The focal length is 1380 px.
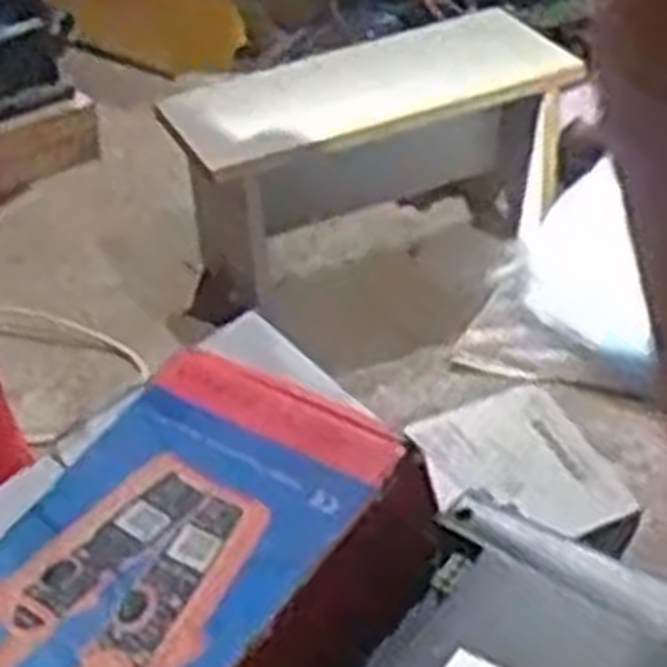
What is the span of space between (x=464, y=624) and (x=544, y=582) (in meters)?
0.03

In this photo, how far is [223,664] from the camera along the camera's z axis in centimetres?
48.4

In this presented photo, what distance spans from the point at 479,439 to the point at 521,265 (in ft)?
1.87

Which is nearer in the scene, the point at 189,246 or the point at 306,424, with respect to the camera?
the point at 306,424

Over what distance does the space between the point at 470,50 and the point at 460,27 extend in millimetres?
34

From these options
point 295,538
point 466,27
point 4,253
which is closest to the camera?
point 295,538

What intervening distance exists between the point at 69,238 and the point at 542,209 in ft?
2.08

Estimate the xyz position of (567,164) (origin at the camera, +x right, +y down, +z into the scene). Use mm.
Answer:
(245, -178, 1483)

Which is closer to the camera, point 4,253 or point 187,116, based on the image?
point 187,116

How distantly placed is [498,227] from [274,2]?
51.1 centimetres

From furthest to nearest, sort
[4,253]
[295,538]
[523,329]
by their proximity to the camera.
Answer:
[4,253], [523,329], [295,538]

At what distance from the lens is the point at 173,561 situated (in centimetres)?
52.1

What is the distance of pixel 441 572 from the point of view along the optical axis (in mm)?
509

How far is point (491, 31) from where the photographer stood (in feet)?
4.80

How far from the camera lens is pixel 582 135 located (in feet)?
5.00

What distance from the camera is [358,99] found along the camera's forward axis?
4.667 feet

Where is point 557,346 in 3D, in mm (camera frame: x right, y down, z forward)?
(210, 13, 1315)

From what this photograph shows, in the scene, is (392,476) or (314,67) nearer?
(392,476)

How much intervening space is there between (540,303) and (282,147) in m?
0.29

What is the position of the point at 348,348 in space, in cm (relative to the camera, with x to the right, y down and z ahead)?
(1.6, 1.7, 150.7)

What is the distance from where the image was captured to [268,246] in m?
1.37

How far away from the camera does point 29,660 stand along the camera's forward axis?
50.2cm

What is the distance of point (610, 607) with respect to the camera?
1.575 ft
